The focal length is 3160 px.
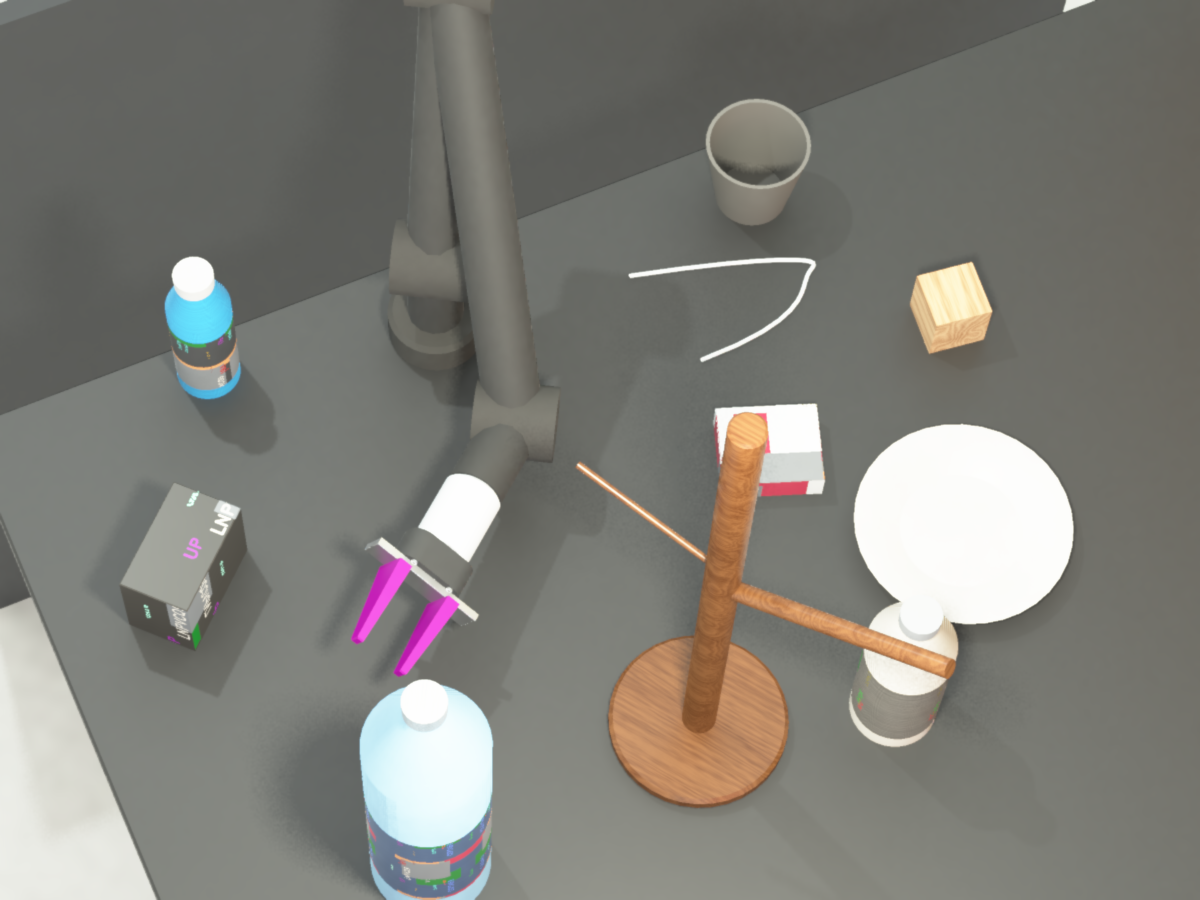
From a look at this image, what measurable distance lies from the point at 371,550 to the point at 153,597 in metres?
0.164

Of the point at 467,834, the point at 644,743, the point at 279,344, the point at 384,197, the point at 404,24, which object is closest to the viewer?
the point at 467,834

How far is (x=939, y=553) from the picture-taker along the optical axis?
2.421 meters

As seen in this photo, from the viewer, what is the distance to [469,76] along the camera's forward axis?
226.4cm

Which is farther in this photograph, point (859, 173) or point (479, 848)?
point (859, 173)

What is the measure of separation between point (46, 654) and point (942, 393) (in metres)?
1.233

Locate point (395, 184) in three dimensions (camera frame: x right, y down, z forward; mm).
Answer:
(-191, -248, 2953)

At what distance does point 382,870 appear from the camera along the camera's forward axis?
2235mm

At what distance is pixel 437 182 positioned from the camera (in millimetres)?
2332

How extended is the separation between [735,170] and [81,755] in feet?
3.653

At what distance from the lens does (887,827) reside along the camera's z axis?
2.326 meters

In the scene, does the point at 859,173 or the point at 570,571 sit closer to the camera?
the point at 570,571

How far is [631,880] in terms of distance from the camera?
230.1cm

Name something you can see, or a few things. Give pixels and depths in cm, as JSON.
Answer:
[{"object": "cube", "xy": [950, 307], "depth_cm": 246.8}, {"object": "bottle", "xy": [428, 794], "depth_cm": 206.8}]

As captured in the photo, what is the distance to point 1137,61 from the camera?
2631 mm

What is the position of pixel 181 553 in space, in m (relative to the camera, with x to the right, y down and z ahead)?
(-0.308, 0.076, 2.321)

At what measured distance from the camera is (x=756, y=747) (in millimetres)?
2335

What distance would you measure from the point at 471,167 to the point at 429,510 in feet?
0.834
